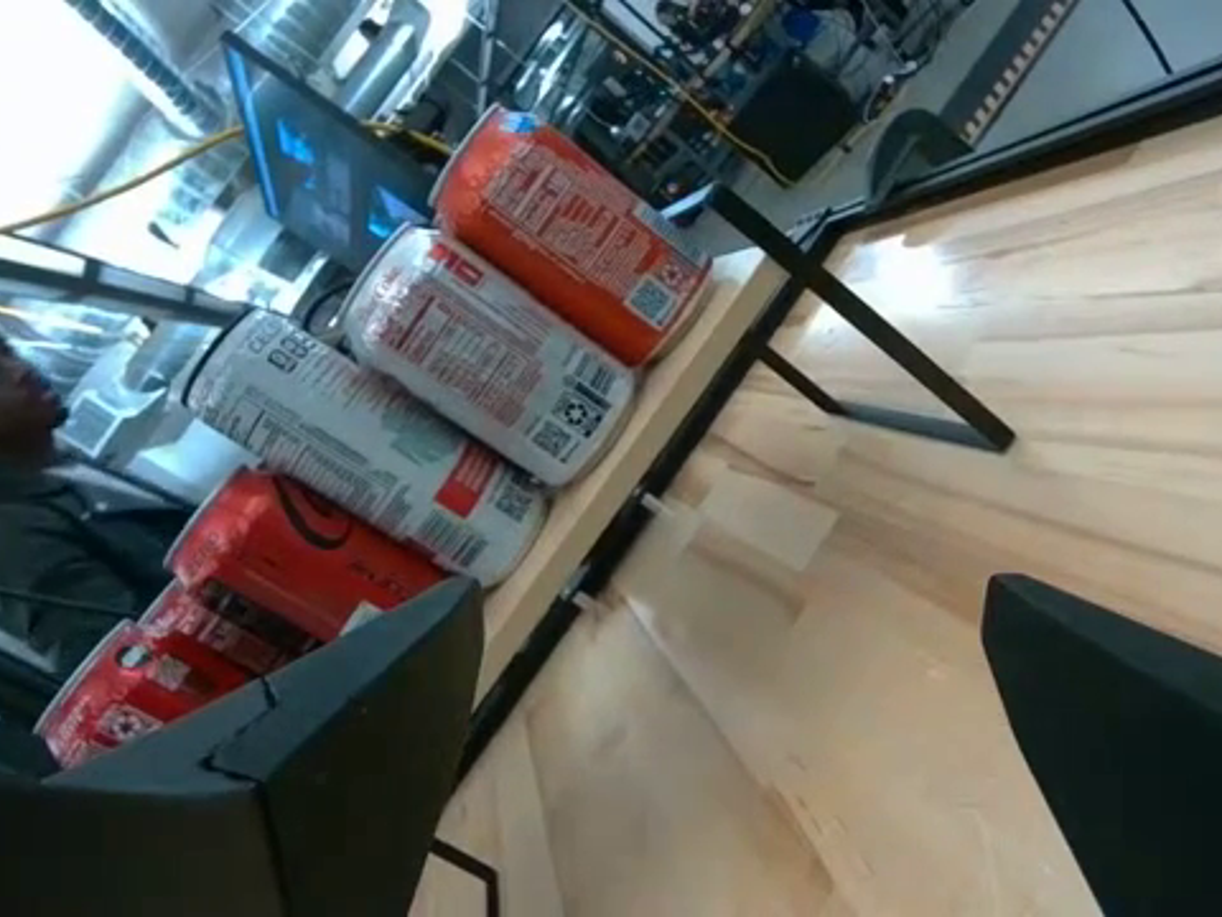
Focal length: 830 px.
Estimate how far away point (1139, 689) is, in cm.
7.7
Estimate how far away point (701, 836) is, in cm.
38.8
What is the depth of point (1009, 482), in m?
0.36
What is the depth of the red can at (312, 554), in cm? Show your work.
Real size ≈ 5.1 cm
Edge pixels: (282, 616), (336, 506)
Size in the image = √((336 − 282)² + (616 − 506)²) = 123 px
Depth = focal length × real size / size in the image = 830 × 5.1 / 123 = 34.4 cm
